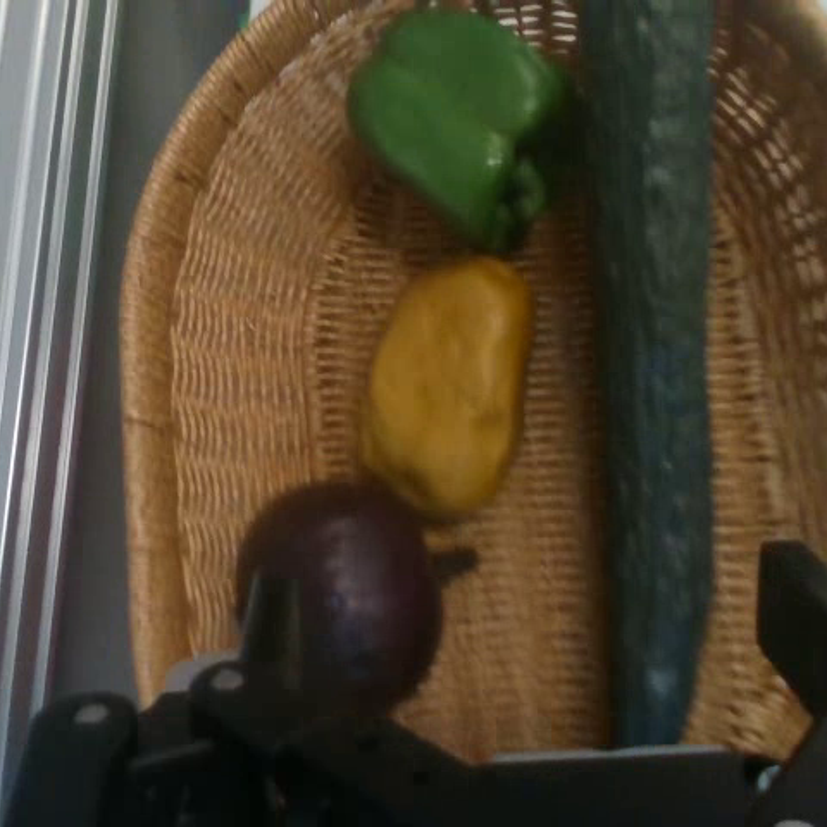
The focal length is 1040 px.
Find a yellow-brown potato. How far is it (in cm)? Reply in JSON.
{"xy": [443, 404], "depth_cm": 34.8}
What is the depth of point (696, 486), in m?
0.322
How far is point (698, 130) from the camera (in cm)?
31.3
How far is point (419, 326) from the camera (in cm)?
35.7
